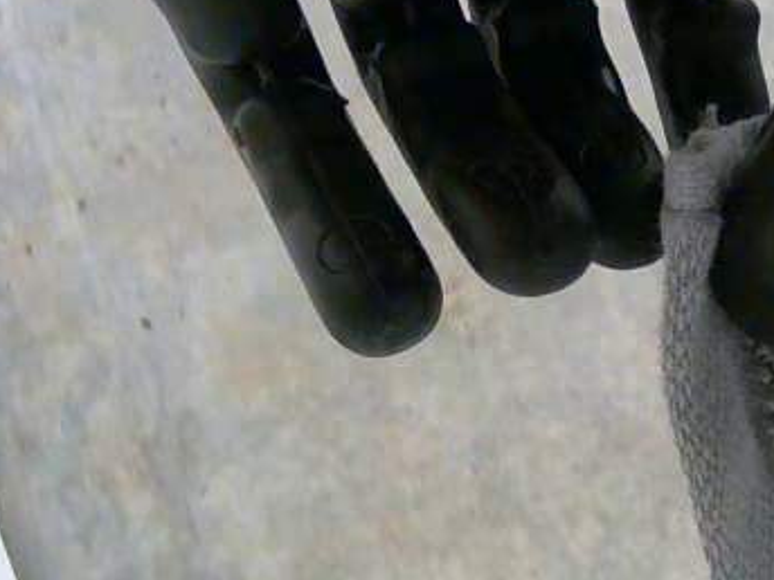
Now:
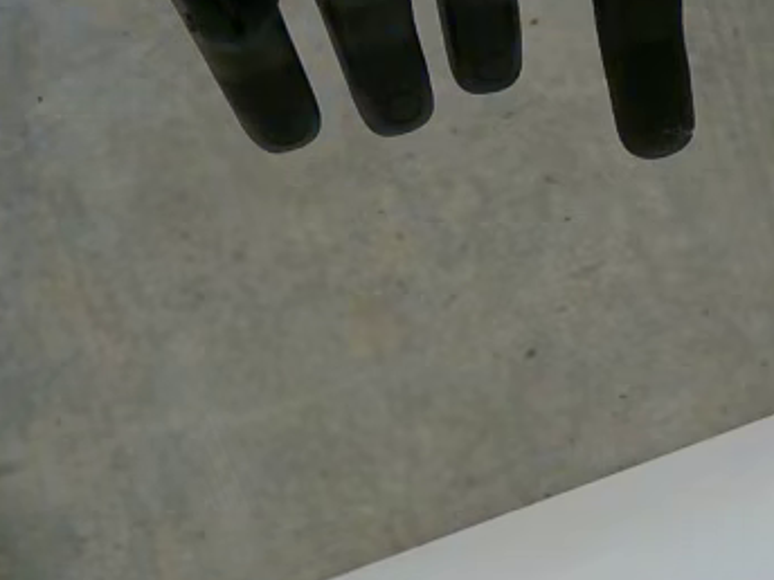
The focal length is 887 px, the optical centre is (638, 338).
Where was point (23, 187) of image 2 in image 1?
[190, 576]
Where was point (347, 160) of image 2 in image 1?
[481, 510]
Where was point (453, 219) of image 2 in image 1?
[580, 552]
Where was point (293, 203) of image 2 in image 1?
[435, 557]
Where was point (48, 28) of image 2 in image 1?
[210, 425]
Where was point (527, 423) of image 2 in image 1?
out of view
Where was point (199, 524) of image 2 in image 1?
out of view
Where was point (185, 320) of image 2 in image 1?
out of view
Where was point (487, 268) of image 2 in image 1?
out of view
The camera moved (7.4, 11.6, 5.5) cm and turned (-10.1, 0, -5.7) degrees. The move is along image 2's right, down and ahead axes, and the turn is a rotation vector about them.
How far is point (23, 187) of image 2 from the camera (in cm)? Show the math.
Match in image 1: (190, 576)
Lens distortion: too large to triangulate
Depth ≈ 53.7 cm
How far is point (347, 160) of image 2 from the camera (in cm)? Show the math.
Match in image 1: (481, 510)
Lens distortion: small
Without the rotation = (481, 510) rotated by (10.1, 0, 5.7) degrees = (475, 336)
Parallax in y = 336 − 160 = 176 px
Pixels from centre = 336 − 338 = -2 px
Depth = (focal length × move down − pixels from centre × move ahead) ÷ parallax = (887 × 11.6 − (-2) × 5.5) ÷ 176 = (10289.2 − (-11)) ÷ 176 = 10300.2 ÷ 176 = 58.5 cm
